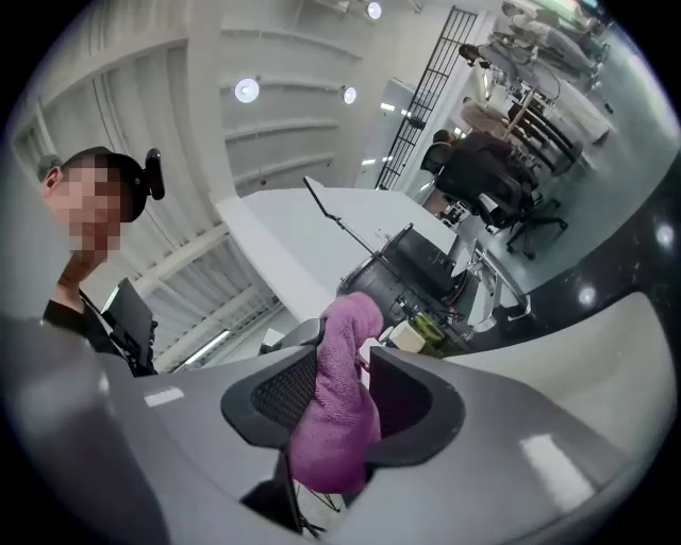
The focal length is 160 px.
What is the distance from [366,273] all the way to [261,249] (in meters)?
0.890

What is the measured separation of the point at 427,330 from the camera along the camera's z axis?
41.8 cm

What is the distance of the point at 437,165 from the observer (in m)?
1.005

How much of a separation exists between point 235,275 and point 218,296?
0.515 m

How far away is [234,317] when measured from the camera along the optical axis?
120.06 inches

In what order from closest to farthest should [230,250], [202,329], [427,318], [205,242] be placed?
1. [427,318]
2. [205,242]
3. [230,250]
4. [202,329]

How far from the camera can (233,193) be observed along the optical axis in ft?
4.313

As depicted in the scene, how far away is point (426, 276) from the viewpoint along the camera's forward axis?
1699mm

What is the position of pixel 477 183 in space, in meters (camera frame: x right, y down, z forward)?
(0.991, -0.644, 0.899)

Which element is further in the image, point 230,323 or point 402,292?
point 230,323

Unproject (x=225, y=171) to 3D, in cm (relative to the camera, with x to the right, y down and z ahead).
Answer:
(-104.1, -87.4, 110.6)

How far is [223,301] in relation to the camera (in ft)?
8.483

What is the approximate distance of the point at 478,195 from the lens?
3.144 feet

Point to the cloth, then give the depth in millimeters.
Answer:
(343,352), 98 millimeters

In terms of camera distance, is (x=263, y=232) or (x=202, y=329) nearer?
(x=263, y=232)

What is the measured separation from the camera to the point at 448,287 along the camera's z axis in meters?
1.602

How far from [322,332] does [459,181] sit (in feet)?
4.791

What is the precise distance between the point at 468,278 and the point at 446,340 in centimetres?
164.7
